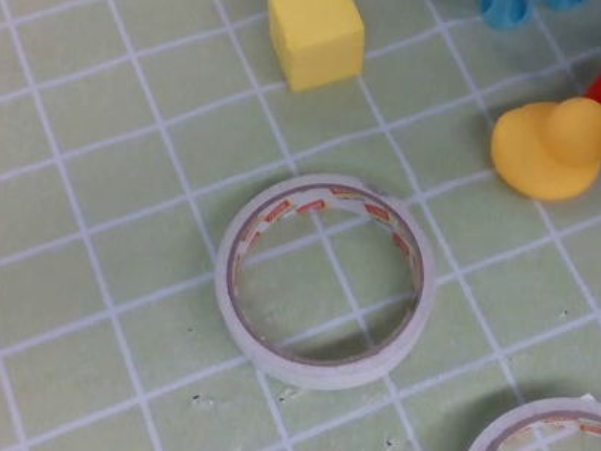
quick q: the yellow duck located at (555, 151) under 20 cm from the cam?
No

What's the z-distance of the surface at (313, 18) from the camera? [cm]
Its depth is about 42.8 cm.

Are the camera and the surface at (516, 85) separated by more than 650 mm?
No

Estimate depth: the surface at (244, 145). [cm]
Roughly 44.1 cm from the viewpoint.

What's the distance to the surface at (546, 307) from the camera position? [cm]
Around 39.8 cm.

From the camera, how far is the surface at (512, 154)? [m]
0.414 m from the camera.

